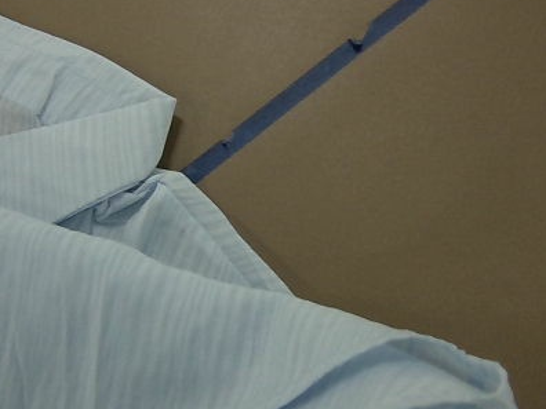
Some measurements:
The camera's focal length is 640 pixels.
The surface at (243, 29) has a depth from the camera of 31 cm.
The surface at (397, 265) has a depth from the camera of 27 cm.
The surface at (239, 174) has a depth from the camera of 29 cm.
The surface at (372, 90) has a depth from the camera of 29 cm.
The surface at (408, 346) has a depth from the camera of 23 cm.
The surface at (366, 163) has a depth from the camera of 28 cm.
